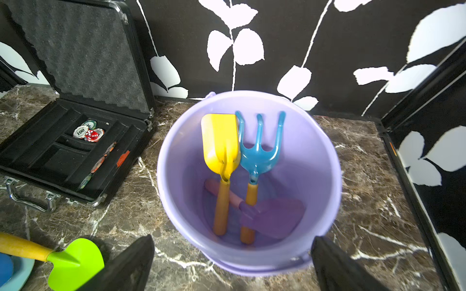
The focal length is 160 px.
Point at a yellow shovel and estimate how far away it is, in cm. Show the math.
Position in the image: (222, 157)
Opposite edges: (217, 114), (228, 212)
Apparent size = sqrt((228 - 217)^2 + (212 - 114)^2) = 99 px
True size: about 15.8 cm
Distance from the camera = focal length * true size / apparent size = 160 * 15.8 / 99 = 25.5 cm
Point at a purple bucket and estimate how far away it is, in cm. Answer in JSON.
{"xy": [304, 177], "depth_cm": 24.3}
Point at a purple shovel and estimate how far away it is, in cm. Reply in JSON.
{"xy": [274, 216], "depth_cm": 21.3}
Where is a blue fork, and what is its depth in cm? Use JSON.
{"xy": [258, 162], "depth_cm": 27.5}
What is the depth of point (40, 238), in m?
0.305
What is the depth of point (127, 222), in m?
0.322
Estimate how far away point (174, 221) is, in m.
0.156
